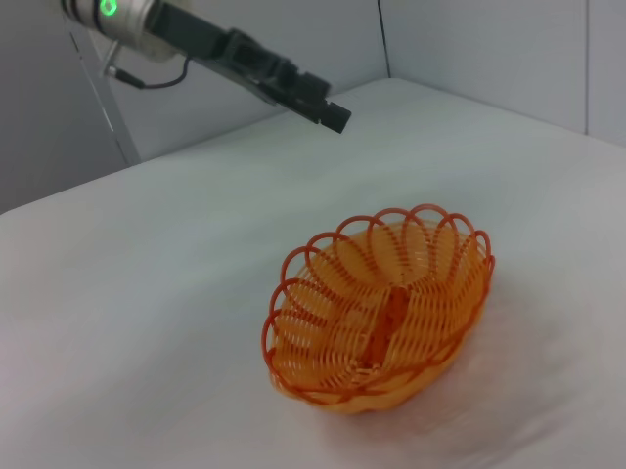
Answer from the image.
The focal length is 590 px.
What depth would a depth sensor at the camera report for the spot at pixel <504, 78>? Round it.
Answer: 26 inches.
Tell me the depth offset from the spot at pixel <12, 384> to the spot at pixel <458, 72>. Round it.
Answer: 12 inches.
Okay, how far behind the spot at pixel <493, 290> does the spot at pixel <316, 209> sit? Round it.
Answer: 7 inches.
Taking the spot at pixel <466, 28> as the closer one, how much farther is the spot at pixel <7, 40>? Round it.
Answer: 7 inches.
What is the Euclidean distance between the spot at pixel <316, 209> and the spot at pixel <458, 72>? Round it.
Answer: 12 inches.
